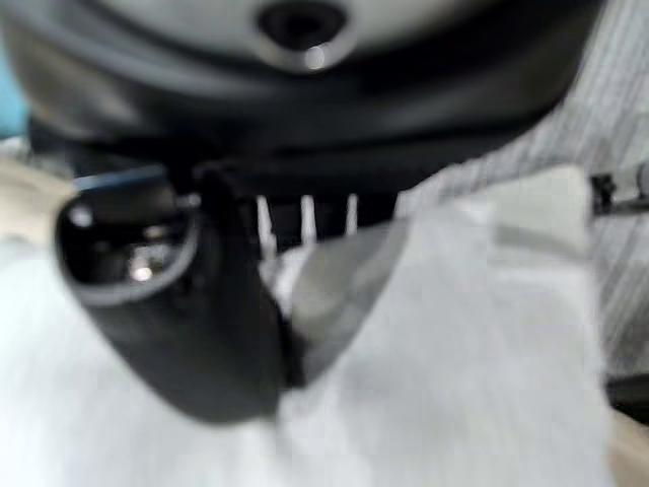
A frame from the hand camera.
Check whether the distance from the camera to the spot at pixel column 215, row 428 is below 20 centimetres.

yes

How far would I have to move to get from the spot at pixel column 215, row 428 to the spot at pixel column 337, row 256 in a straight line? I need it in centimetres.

Close to 6.4 centimetres.

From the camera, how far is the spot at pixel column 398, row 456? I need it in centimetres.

Estimated at 7.9 centimetres.

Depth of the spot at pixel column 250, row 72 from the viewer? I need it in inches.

1.8 inches.

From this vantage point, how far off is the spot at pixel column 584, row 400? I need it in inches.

3.2 inches.

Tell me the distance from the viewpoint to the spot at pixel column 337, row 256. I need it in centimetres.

It's about 10.8 centimetres away.

